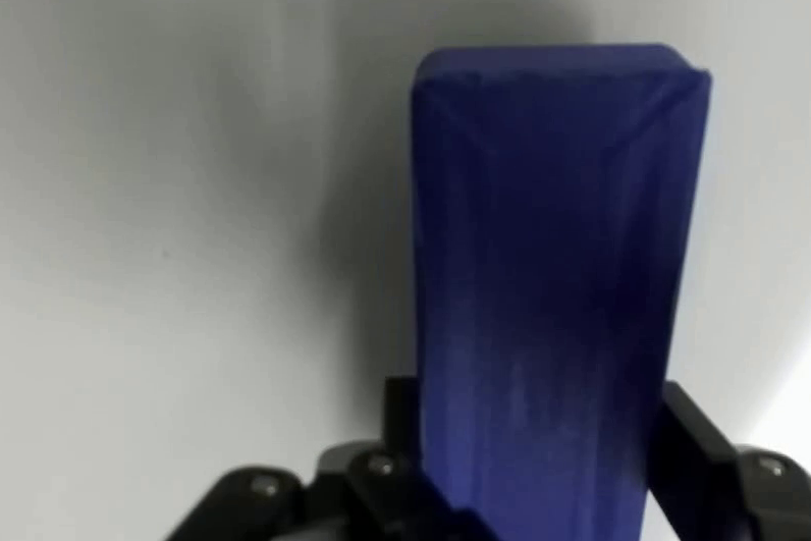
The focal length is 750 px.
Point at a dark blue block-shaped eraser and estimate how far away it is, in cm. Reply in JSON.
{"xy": [554, 126], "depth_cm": 12.9}
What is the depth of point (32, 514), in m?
0.224
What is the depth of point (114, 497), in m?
0.223
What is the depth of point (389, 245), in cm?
19.2
